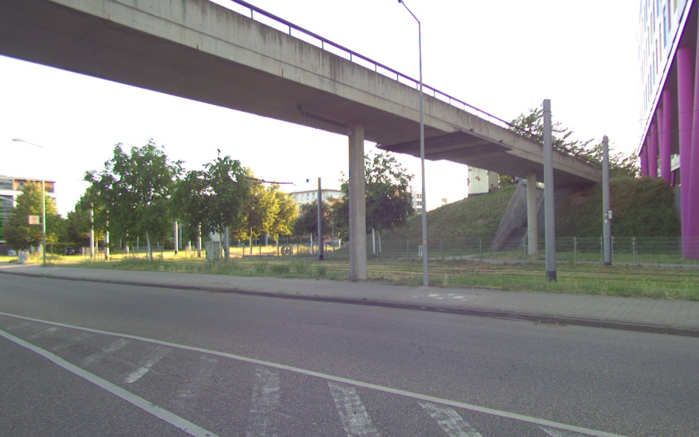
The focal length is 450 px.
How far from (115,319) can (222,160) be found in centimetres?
1597

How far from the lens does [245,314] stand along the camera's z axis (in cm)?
1007

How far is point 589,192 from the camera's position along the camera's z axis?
122ft

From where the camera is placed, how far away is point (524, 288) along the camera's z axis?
12.8 meters

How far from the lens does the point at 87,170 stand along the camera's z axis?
2720 centimetres

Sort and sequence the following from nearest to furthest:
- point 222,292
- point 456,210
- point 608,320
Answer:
point 608,320, point 222,292, point 456,210

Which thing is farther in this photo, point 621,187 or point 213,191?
point 621,187

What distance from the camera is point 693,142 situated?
21395mm

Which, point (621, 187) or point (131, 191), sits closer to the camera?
point (131, 191)

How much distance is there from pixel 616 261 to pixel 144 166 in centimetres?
2818

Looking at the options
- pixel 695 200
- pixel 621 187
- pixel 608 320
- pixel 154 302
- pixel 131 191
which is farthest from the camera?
pixel 621 187

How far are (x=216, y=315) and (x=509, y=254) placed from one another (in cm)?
2489

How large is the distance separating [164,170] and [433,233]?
2414 cm

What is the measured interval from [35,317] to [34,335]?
243cm

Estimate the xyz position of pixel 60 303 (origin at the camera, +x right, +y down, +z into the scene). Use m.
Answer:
(-7.63, 2.18, 12.22)

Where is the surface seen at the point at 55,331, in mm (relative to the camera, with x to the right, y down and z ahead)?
(-5075, 1911, 7995)

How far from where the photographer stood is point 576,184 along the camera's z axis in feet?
128

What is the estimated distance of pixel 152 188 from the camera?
29.7 m

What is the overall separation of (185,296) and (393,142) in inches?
454

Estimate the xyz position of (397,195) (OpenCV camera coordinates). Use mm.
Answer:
(3691, -1717, 34611)

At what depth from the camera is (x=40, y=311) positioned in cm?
1061

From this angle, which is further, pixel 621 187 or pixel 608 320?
pixel 621 187

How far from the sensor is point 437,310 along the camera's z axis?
10.3 m
